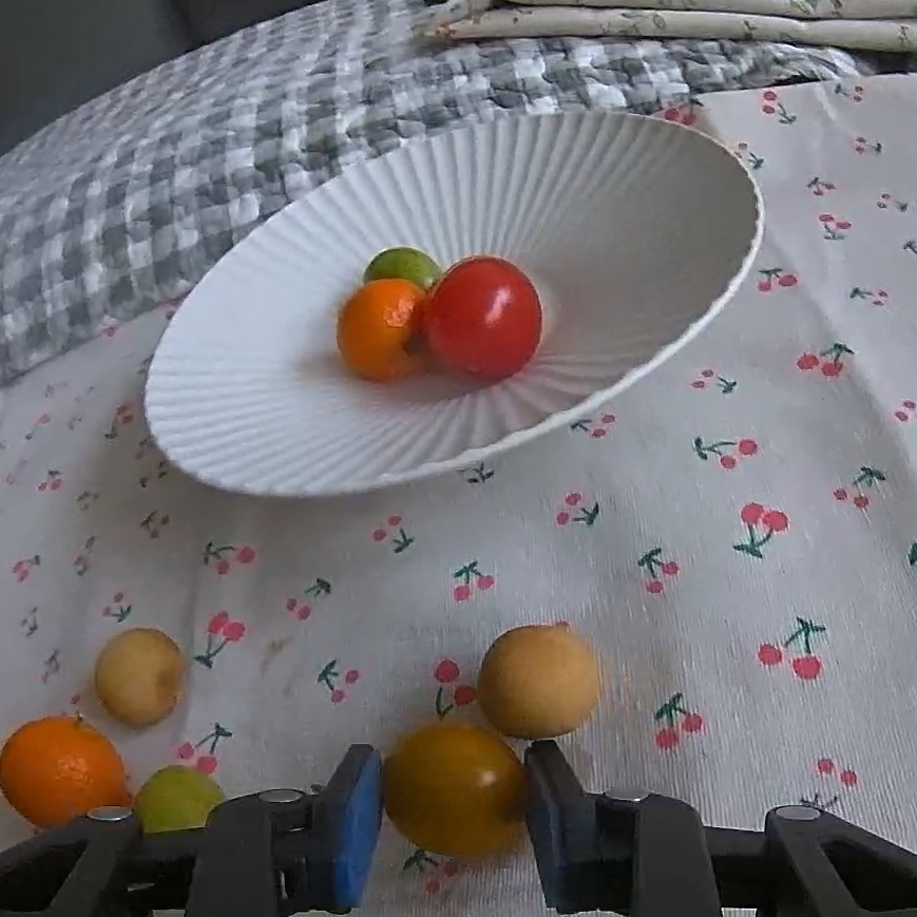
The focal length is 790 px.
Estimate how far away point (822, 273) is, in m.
0.237
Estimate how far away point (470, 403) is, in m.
0.236
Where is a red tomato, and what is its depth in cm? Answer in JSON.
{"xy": [483, 316], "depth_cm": 22.9}
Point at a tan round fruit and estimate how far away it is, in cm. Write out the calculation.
Location: (539, 680)
Opposite edges: (477, 687), (600, 677)
Apparent size = sqrt((600 - 477)^2 + (687 - 677)^2) = 123 px
Real size ≈ 2.6 cm
Depth = focal length * real size / apparent size = 790 * 2.6 / 123 = 16.7 cm
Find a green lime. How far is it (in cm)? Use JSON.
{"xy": [404, 268], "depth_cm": 27.1}
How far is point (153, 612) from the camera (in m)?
0.245
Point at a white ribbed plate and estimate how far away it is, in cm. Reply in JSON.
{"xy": [286, 393], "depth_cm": 26.5}
